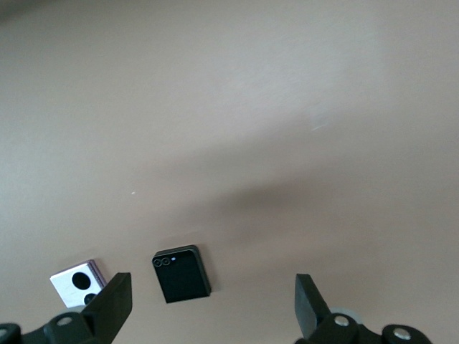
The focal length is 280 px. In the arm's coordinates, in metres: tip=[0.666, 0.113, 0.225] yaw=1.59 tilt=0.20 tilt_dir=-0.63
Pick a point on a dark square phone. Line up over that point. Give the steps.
Dark square phone: at (179, 268)
Going straight down, the gripper lands at: (244, 179)
Gap right in the picture ≈ -0.095 m
Gap up in the picture ≈ -0.134 m
Picture right, in the arm's axes = (cos(yaw), sin(yaw)) = (cos(1.59), sin(1.59)) = (-0.019, 1.000)
Picture up, in the arm's axes = (-sin(yaw), cos(yaw)) = (-1.000, -0.019)
Move = gap right · picture right + gap up · picture up = -0.095 · (-0.019, 1.000) + (-0.134) · (-1.000, -0.019) = (0.136, -0.092) m
New position = tip + move = (0.666, 0.113) + (0.136, -0.092) = (0.802, 0.021) m
Distance to move = √(0.136² + (-0.092)²) = 0.164 m
Already lined up (within 0.02 m)? 0.164 ≥ 0.02, so no
